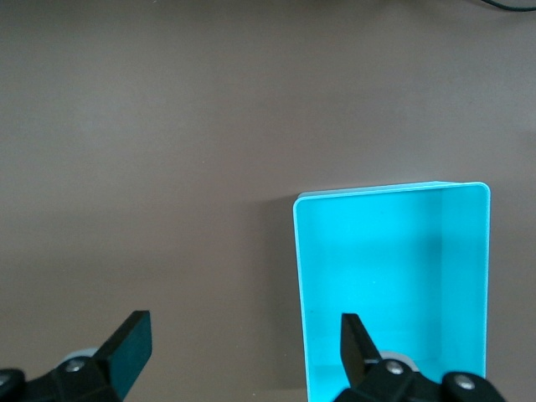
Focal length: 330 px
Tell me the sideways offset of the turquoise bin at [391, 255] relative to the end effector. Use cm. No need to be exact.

right: 20 cm

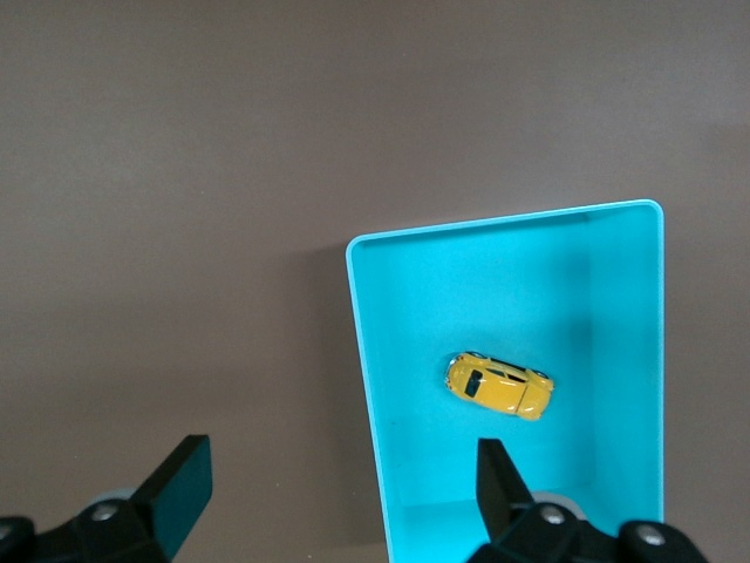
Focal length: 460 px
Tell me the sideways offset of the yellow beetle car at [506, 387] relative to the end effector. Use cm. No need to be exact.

right: 13 cm

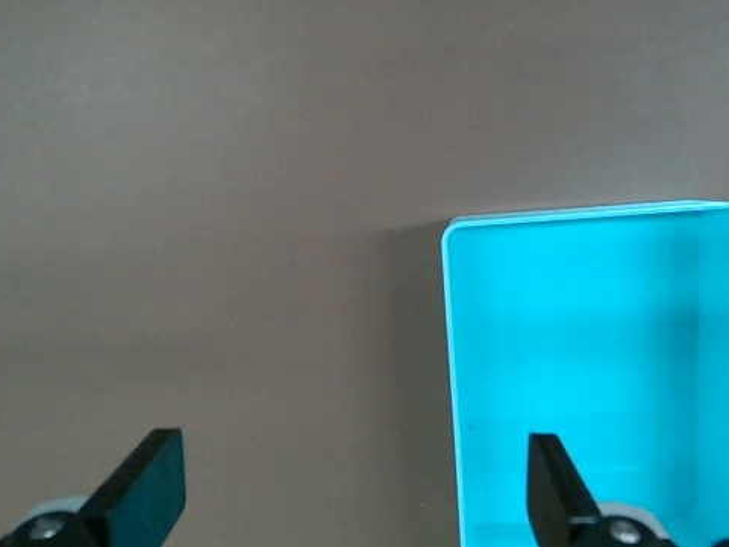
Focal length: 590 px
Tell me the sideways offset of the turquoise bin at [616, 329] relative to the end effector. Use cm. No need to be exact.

right: 21 cm

